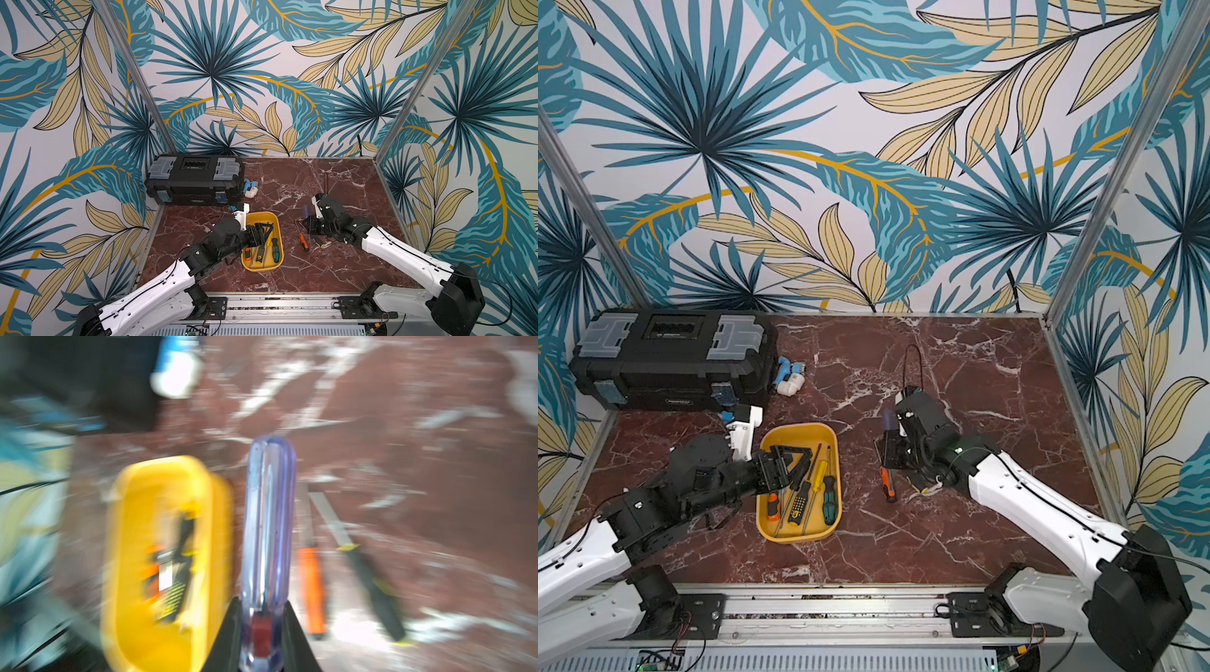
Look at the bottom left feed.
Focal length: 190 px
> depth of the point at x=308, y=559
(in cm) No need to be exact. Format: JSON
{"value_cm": 21}
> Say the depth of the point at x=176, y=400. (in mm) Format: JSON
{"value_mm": 337}
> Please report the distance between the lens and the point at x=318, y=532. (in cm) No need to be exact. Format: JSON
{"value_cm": 22}
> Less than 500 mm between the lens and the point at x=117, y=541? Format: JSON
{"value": true}
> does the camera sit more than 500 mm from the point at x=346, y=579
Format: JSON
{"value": false}
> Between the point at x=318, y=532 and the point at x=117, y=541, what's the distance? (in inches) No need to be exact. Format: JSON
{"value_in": 11}
